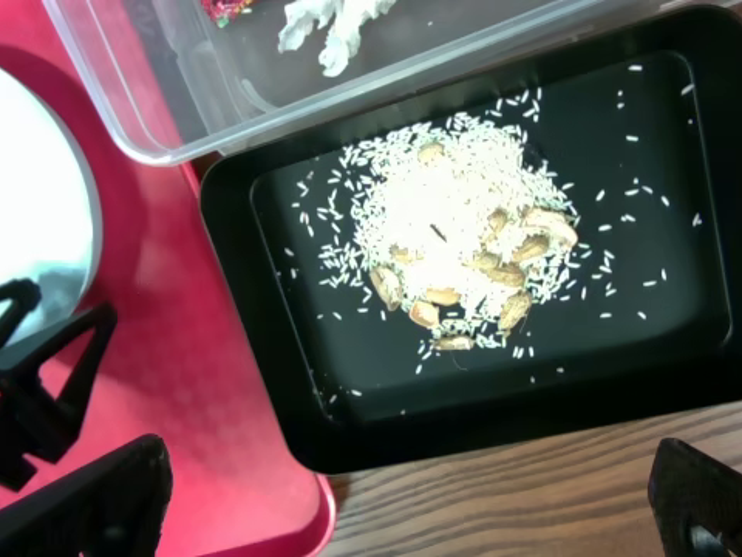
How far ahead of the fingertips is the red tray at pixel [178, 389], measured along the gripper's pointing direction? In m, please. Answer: about 0.197 metres
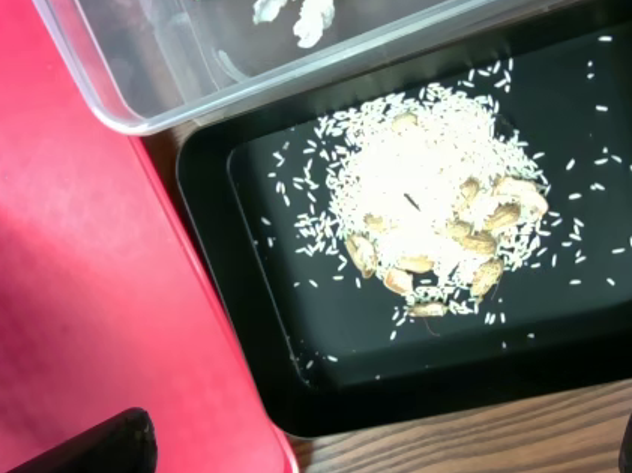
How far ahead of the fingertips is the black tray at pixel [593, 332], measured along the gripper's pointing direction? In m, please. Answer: about 0.171 metres
